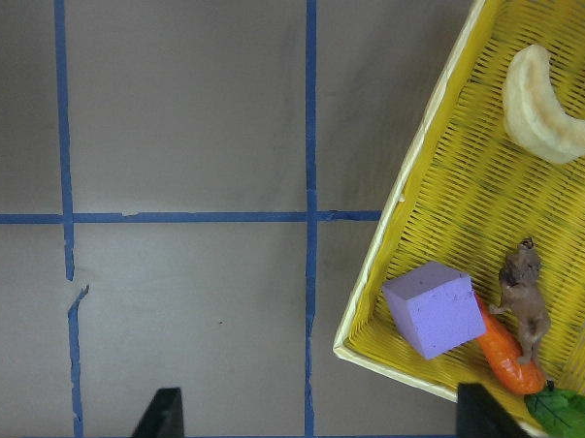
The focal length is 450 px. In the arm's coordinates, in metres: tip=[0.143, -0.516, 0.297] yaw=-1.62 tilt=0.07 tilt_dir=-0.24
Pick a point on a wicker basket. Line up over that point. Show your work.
Wicker basket: pixel (471, 194)
Spot straight below the gripper: (294, 279)
Offset right in the picture: about 0.176 m
Offset up in the picture: about 0.082 m
Picture right, in the arm's axes = (cos(yaw), sin(yaw)) = (cos(-1.62), sin(-1.62)) = (-0.049, -0.999)
Picture up, in the arm's axes = (-sin(yaw), cos(yaw)) = (0.999, -0.049)
Move = offset right * picture right + offset up * picture up = 0.176 * (-0.049, -0.999) + 0.082 * (0.999, -0.049) = (0.073, -0.180) m
Target = tip + move = (0.143, -0.516) + (0.073, -0.180) = (0.216, -0.696) m
Distance to move = sqrt(0.073^2 + (-0.180)^2) = 0.194 m
Lined up to begin with (within 0.02 m)? 0.194 >= 0.02, so no
